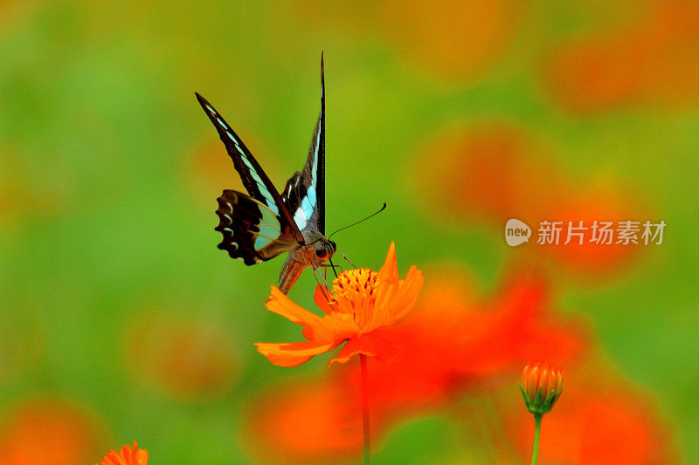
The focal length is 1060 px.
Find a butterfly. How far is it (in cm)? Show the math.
Pixel: (272, 208)
Opposite edges: (289, 289), (321, 55)
Size in pixels = √((321 − 289)² + (289 − 55)²) = 236 px
Actual size ≈ 6.2 cm
Depth = focal length × actual size / size in pixels = 1060 × 6.2 / 236 = 27.8 cm
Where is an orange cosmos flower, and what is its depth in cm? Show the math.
Pixel: (348, 314)
Opposite edges: (260, 352), (421, 281)
Size in pixels = √((421 − 260)² + (352 − 281)²) = 176 px
Actual size ≈ 3.9 cm
Depth = focal length × actual size / size in pixels = 1060 × 3.9 / 176 = 23.5 cm
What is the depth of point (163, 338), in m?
0.385
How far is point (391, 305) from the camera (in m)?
0.233
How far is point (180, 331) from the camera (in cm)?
38.5
